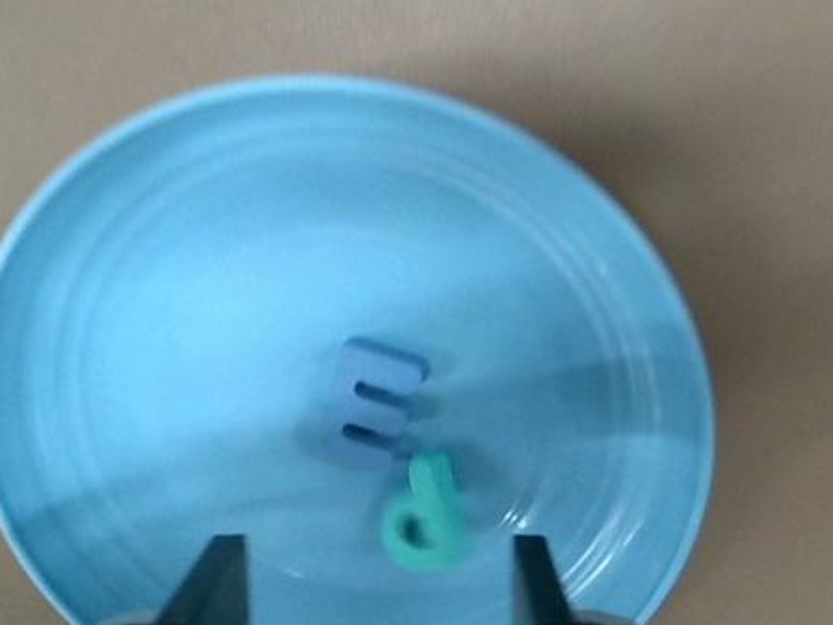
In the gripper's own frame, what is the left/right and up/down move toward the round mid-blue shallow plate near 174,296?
59 mm to the left, 58 mm up.
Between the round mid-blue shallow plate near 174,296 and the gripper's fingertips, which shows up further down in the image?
The gripper's fingertips.
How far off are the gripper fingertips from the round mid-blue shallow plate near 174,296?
~93 mm.
